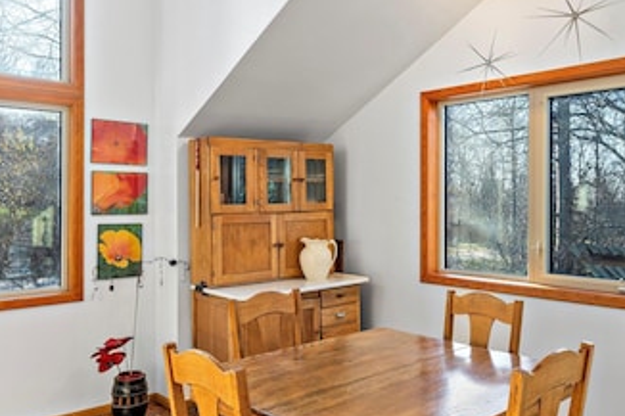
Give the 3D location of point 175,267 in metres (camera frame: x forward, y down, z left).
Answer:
(4.17, 0.39, 0.89)

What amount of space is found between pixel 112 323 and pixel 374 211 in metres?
1.88

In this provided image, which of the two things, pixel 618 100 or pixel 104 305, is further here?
pixel 104 305

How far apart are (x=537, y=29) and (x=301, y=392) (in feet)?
7.74

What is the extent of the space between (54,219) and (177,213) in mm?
723

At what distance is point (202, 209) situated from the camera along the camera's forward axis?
3905 mm

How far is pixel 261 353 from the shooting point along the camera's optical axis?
2.69m

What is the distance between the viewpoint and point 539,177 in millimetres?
3361

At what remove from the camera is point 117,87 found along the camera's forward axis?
4.14 metres

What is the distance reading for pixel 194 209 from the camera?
3975 mm

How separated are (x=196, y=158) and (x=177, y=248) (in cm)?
63

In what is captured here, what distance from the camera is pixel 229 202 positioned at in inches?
155

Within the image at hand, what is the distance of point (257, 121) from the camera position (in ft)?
13.3

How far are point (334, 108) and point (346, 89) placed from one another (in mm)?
213

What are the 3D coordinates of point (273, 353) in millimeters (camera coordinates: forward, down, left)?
(2506, 592, 148)

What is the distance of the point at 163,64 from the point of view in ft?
13.8

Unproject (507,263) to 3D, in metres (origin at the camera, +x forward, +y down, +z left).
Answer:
(3.58, 0.34, -1.21)

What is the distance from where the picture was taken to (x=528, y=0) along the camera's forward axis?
10.6 feet

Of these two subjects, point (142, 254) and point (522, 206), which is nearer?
point (522, 206)

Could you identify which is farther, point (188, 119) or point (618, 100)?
point (188, 119)

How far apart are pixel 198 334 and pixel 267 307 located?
4.81 ft
